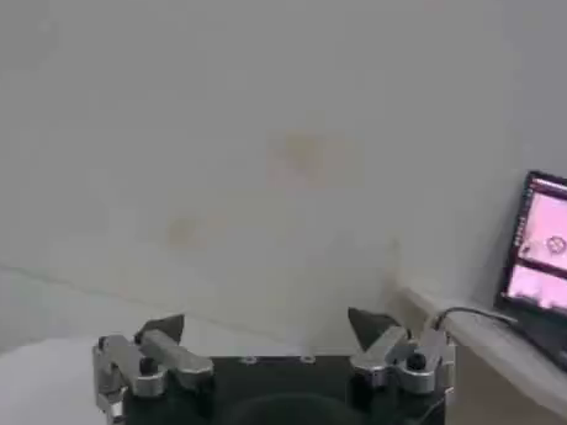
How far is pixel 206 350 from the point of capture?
1.896 feet

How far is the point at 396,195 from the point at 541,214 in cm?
24.6

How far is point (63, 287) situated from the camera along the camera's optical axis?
0.618 metres

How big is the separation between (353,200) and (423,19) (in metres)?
0.306

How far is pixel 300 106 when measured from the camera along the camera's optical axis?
65.3cm

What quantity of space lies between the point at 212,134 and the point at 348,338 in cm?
42.8

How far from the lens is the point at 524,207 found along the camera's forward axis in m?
0.715

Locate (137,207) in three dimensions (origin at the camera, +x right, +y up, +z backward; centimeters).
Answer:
(-23.8, 0.8, -63.7)

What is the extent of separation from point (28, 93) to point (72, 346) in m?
0.399

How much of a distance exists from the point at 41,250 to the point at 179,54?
385mm

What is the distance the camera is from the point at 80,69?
59.1 centimetres

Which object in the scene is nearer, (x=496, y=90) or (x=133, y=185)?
(x=133, y=185)

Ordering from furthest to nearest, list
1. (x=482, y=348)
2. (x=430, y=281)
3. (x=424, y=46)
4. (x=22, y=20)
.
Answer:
1. (x=430, y=281)
2. (x=424, y=46)
3. (x=22, y=20)
4. (x=482, y=348)

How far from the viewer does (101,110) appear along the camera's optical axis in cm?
60.5

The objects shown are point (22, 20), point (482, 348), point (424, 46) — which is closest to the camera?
point (482, 348)

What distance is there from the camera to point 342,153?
2.214ft

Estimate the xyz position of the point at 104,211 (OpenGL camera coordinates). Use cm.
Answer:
(-29.2, 0.2, -62.9)

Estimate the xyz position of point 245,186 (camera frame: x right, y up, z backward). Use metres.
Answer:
(-0.063, 0.042, -0.659)

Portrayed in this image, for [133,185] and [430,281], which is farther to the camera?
[430,281]

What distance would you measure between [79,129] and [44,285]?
25.3 cm

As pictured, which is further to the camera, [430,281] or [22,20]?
[430,281]

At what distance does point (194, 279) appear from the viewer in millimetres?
669

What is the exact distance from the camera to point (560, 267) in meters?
0.693
